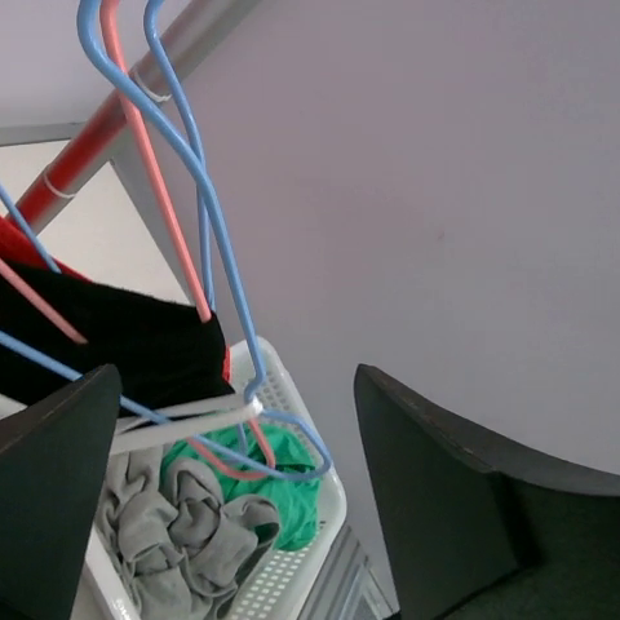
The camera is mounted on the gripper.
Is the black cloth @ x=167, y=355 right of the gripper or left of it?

The black cloth @ x=167, y=355? left.

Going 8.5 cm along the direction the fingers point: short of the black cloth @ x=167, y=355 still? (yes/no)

No.

